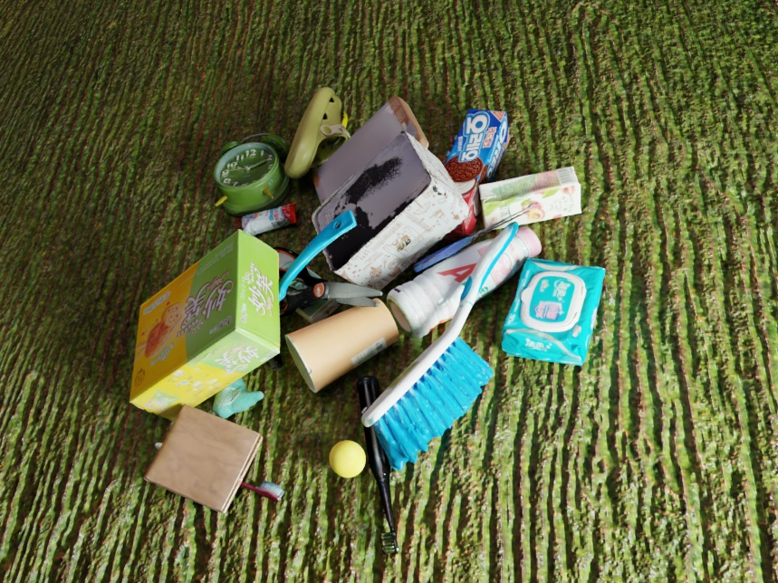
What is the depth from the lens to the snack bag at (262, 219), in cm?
121.5
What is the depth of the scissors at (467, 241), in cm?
101.6
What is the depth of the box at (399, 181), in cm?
111.2
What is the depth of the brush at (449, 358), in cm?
93.6
